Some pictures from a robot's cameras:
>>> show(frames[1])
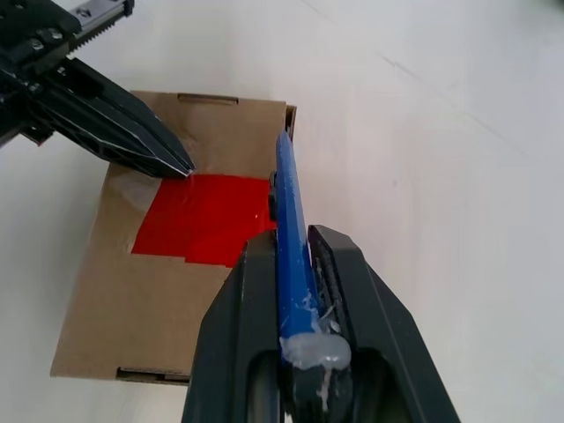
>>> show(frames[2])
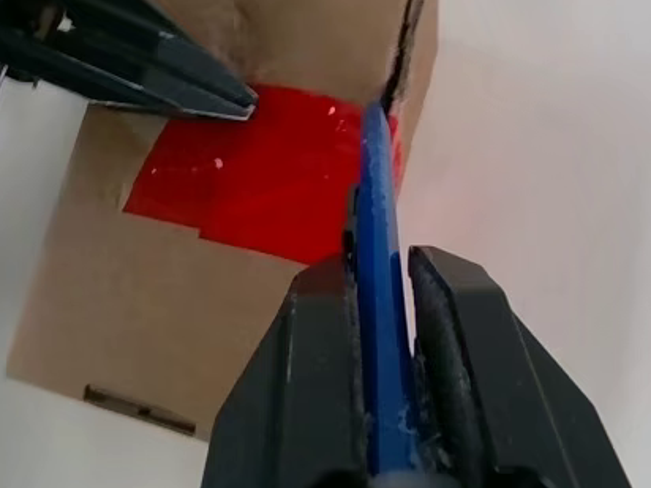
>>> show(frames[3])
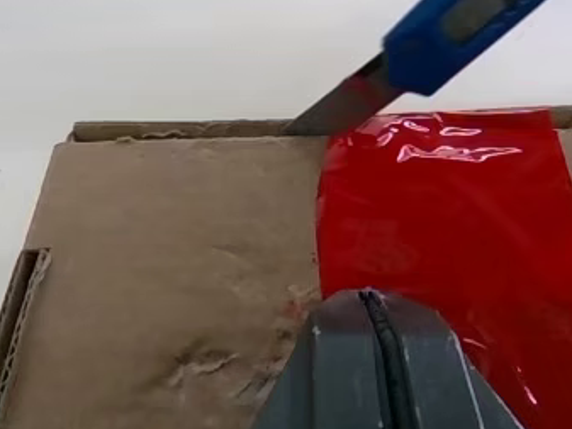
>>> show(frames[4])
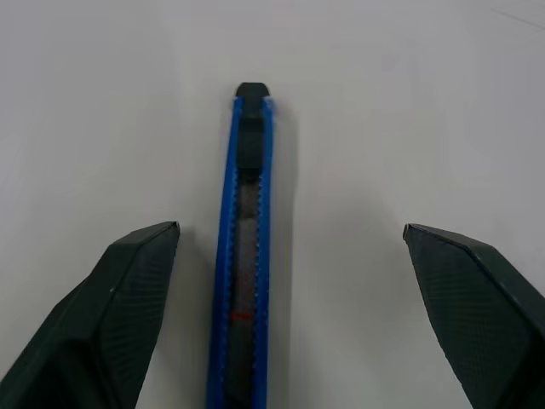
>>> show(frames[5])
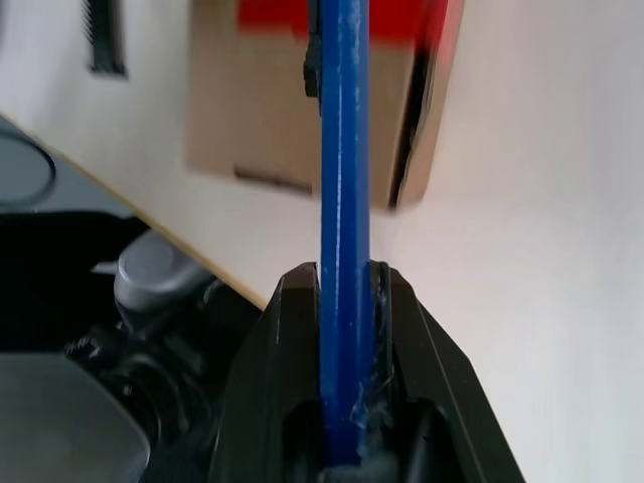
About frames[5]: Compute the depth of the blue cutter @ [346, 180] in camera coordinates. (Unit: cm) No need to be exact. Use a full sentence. Measured from the camera, the blue cutter @ [346, 180] is 7 centimeters away.
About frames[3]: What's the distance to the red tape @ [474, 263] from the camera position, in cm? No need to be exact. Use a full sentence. As far as I can tell, the red tape @ [474, 263] is 11 centimeters from the camera.
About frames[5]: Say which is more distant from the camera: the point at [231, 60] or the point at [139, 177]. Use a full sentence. Comparing the point at [139, 177] and the point at [231, 60], the more distant object is the point at [139, 177].
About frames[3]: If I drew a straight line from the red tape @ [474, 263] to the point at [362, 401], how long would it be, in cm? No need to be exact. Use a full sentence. The distance of the red tape @ [474, 263] from the point at [362, 401] is about 6 centimeters.
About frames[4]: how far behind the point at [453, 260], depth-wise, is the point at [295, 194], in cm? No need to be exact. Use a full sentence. The difference in camera distance, the point at [295, 194] minus the point at [453, 260], is 5 centimeters.
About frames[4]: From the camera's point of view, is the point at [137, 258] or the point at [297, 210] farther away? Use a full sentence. Checking the point at [297, 210] against the point at [137, 258], the farther from the camera turns out to be the point at [297, 210].
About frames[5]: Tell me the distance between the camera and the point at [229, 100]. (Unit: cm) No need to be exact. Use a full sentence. Measured from the camera, the point at [229, 100] is 15 centimeters away.
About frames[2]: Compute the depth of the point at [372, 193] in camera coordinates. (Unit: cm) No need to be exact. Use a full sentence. The z-distance from the camera to the point at [372, 193] is 10 centimeters.
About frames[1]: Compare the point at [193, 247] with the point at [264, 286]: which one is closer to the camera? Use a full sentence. Between the point at [193, 247] and the point at [264, 286], the one more in the foreground is the point at [264, 286].
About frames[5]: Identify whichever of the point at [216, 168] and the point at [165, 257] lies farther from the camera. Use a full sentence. Of the point at [216, 168] and the point at [165, 257], the one sitting further away is the point at [165, 257].
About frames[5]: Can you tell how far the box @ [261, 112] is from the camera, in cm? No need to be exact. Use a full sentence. The camera is separated from the box @ [261, 112] by 15 centimeters.
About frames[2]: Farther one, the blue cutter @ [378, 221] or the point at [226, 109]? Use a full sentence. Of the blue cutter @ [378, 221] and the point at [226, 109], the more remote from the camera is the point at [226, 109].
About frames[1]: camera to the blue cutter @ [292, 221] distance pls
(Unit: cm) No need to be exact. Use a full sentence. The blue cutter @ [292, 221] has a depth from the camera of 9 centimeters.
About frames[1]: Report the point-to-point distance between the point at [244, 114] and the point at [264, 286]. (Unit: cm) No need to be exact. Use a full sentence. Measured in 3D, the distance from the point at [244, 114] to the point at [264, 286] is 15 centimeters.
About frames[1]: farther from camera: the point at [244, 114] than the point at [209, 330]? yes
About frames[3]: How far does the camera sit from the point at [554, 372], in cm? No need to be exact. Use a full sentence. Looking through the camera, the point at [554, 372] is about 10 centimeters away.
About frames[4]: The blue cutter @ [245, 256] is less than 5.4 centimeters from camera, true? no
